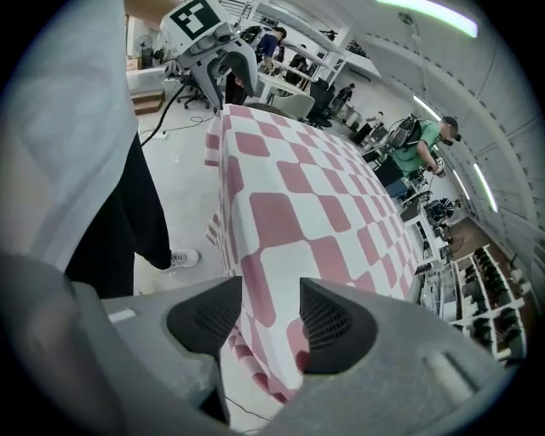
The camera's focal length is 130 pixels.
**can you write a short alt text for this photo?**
a fisheye view from a gripper facing a table with a pink and white checkered cover, with people working in the background.

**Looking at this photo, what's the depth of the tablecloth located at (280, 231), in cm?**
18.2 centimeters

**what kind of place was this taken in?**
an indoor lab or workshop

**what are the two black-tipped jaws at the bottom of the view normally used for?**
they're used for gripping and picking things up.

